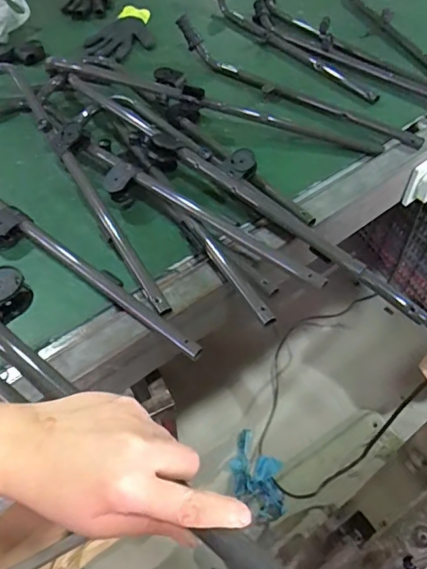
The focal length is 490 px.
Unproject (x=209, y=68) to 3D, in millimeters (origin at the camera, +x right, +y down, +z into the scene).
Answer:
(-8, -445, 987)

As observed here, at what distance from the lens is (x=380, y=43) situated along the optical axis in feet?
3.605

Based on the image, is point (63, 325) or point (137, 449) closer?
point (137, 449)

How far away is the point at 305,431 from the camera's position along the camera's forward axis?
1392 millimetres

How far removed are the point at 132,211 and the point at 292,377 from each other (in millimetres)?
950

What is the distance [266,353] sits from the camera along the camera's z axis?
1566mm

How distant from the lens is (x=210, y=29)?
110.2 cm

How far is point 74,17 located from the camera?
1.145 m

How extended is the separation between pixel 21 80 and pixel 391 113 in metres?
0.714

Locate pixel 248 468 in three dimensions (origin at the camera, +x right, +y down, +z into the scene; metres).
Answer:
(0.095, 0.495, 1.319)

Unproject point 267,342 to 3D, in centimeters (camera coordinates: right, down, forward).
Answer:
(17.5, 18.9, 159.0)

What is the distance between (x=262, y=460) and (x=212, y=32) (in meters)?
1.088

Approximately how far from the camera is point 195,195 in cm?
79.8

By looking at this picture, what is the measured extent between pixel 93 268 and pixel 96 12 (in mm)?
834

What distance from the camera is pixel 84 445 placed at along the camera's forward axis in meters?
0.285

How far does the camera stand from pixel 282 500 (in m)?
1.181

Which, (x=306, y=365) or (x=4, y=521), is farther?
(x=306, y=365)

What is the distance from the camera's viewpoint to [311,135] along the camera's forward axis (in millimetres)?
889

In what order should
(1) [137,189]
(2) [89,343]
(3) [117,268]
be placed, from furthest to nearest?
(1) [137,189] → (3) [117,268] → (2) [89,343]

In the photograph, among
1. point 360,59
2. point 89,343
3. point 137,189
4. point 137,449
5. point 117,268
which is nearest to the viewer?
point 137,449

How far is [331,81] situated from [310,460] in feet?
3.041

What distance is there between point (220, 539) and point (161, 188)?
1.783ft

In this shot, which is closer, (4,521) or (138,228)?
(138,228)
